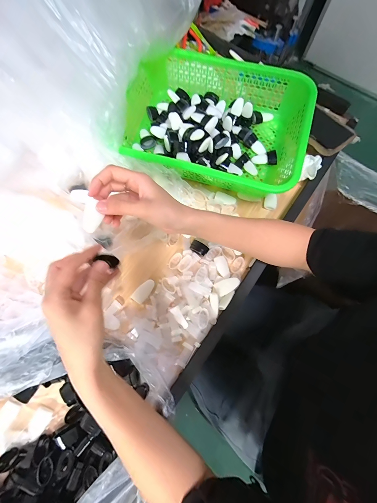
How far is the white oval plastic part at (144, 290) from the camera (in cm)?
41.1
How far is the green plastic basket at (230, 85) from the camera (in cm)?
47.0
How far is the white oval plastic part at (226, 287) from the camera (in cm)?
41.3
